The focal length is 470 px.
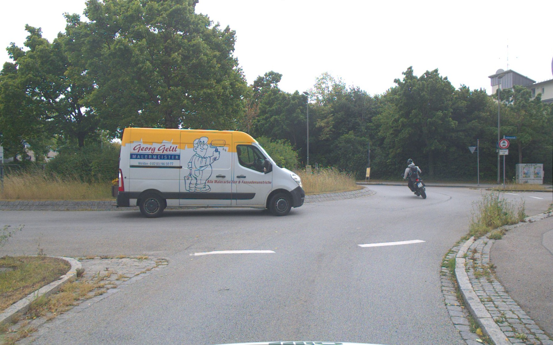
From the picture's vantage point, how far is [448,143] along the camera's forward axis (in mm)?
39634

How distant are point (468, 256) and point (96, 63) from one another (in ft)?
49.8

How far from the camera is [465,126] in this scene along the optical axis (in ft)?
128

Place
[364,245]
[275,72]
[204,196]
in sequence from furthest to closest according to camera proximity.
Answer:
1. [275,72]
2. [204,196]
3. [364,245]

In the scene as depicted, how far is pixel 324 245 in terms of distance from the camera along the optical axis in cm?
892

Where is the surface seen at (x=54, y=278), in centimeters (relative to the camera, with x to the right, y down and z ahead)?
(-292, 134, 600)

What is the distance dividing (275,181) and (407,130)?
2659 centimetres

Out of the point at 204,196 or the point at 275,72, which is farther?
the point at 275,72

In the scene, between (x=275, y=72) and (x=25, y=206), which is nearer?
(x=25, y=206)

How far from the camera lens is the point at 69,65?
916 inches

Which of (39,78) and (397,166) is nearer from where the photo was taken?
(39,78)

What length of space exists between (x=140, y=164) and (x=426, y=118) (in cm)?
3034

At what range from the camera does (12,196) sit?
17088 millimetres

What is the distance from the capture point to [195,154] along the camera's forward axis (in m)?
13.2

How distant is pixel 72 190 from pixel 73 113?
9.08m

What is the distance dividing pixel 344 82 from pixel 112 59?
36.3 m

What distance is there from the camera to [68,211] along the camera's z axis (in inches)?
585

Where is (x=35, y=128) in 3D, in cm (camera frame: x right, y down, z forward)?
(-1246, -202, 2361)

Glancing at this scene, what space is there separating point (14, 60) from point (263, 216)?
18.5 meters

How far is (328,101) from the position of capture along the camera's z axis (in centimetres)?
5046

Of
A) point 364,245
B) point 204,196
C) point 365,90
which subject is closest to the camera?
point 364,245

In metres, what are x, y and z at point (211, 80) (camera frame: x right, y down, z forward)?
(-2.72, -3.33, 18.15)

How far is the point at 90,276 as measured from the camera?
257 inches
